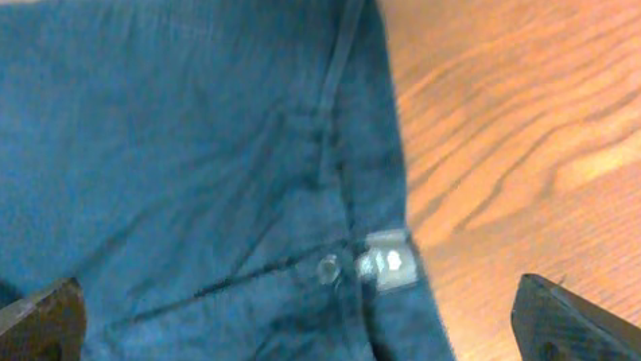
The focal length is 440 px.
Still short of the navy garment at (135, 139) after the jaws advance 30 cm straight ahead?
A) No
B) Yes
A) No
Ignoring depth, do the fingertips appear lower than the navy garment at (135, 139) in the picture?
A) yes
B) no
A) yes
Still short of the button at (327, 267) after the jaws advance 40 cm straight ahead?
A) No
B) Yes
A) No
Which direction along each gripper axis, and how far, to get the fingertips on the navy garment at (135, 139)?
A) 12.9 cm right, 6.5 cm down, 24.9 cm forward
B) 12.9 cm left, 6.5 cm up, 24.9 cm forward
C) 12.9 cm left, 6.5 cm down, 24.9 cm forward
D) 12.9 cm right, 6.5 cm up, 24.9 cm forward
C) 12.9 cm left, 6.5 cm down, 24.9 cm forward
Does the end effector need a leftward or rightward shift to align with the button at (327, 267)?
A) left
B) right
B) right
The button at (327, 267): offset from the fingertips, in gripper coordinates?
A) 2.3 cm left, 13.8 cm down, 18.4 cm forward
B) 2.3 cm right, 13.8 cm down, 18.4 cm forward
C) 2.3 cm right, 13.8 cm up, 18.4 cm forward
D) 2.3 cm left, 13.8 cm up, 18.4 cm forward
B) 2.3 cm right, 13.8 cm down, 18.4 cm forward
